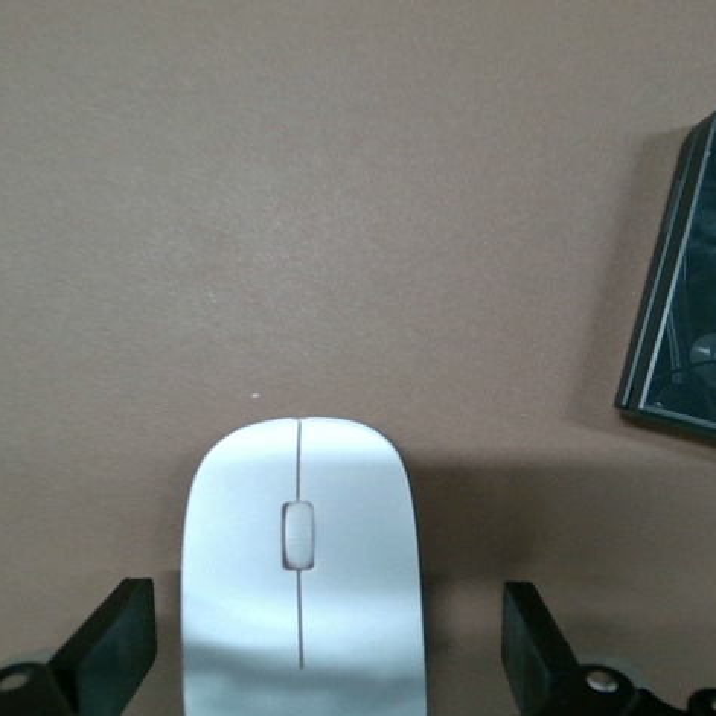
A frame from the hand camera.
Operator: how far from the mouse located at (303, 596) are the gripper tips right now
Use mm. A rough figure will do.
Robot: Approximately 28 millimetres.
